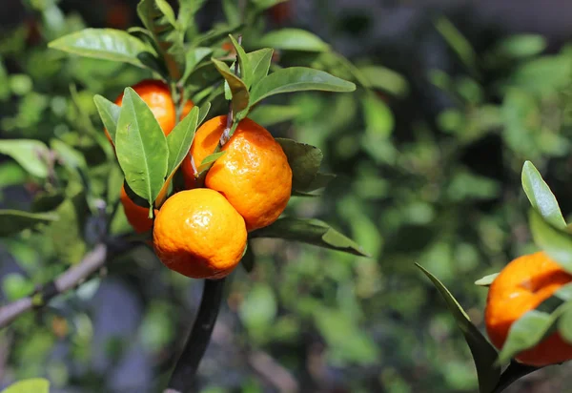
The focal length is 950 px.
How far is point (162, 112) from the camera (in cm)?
41.9
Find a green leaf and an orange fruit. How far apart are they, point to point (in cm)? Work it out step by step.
Green leaf: at (141, 147), depth: about 37.6 cm
Orange fruit: at (244, 170), depth: about 36.0 cm
Gap across the image: about 4.2 cm
Depth gap = 37.6 - 36.0 = 1.6 cm
Total distance = sqrt(gap across the image^2 + depth gap^2) = sqrt(4.2^2 + 1.6^2) = 4.5 cm
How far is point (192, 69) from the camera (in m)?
0.42
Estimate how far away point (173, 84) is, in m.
0.43
